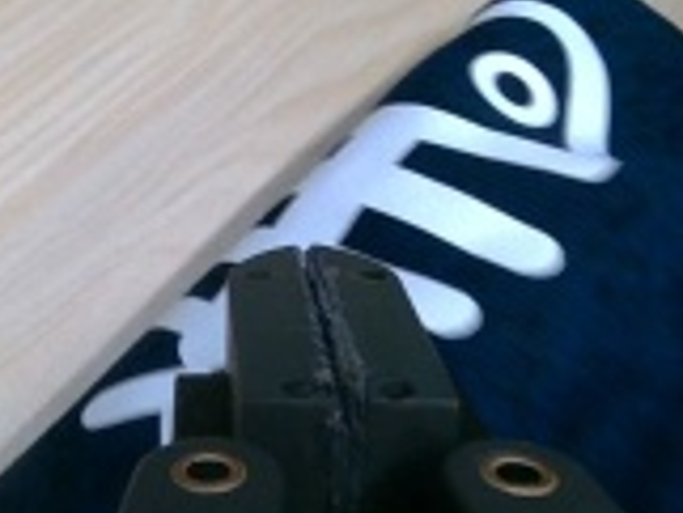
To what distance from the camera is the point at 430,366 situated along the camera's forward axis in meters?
0.086

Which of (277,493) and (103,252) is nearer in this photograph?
(277,493)

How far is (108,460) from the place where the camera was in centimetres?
17.3

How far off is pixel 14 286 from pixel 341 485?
152 millimetres

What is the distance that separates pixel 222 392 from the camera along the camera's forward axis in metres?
0.092

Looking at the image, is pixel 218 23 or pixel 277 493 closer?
pixel 277 493

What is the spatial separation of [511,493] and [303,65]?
21.2 cm

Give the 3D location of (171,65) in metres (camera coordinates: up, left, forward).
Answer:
(0.054, 0.049, 0.258)

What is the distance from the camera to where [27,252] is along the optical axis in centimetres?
21.5

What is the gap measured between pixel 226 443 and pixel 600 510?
2.9 centimetres

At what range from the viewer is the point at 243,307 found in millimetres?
93

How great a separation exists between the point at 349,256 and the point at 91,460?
0.091m

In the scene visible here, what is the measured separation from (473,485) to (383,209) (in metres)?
0.124

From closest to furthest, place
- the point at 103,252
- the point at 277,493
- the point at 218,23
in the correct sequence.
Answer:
the point at 277,493 < the point at 103,252 < the point at 218,23

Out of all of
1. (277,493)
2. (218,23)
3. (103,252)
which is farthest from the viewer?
(218,23)

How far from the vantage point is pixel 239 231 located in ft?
0.769

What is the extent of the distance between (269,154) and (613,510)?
18.8cm

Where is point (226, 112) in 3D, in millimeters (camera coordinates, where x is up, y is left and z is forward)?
(40, 32, 254)

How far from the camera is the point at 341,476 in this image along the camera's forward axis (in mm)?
80

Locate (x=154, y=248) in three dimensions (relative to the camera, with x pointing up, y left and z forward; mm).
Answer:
(2, 47, 225)

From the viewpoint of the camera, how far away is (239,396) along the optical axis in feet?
0.263

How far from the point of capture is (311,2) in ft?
0.937
